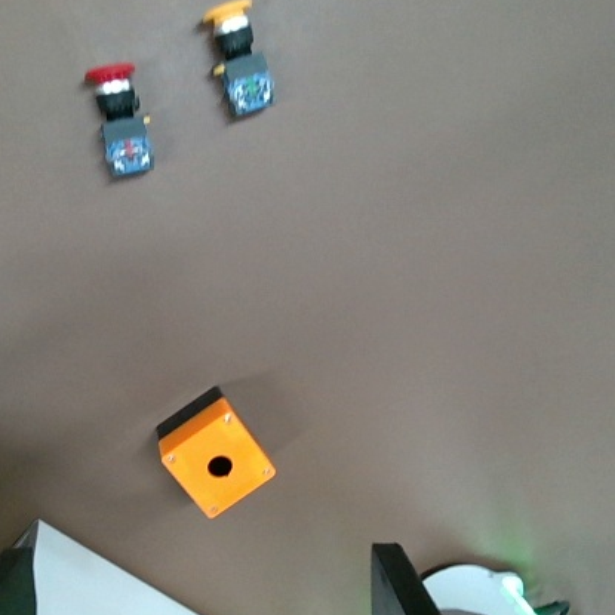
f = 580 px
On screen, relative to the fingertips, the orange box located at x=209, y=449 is higher.
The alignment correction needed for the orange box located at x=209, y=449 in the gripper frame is 1.2 cm to the left and 6.4 cm down.
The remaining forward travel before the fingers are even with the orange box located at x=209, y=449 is 31.8 cm.
